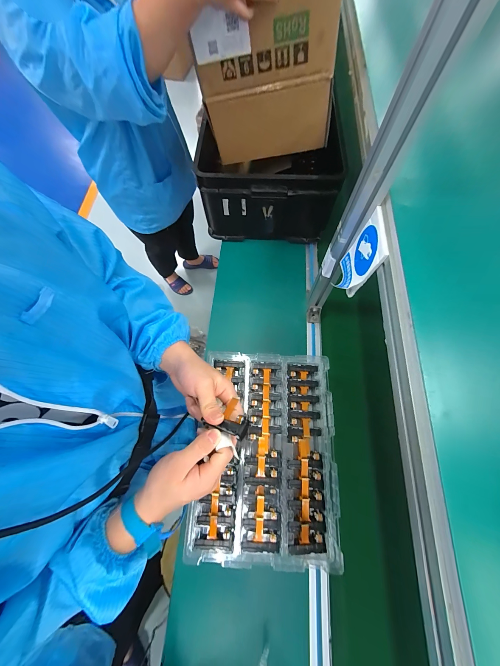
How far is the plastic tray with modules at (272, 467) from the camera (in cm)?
50.4
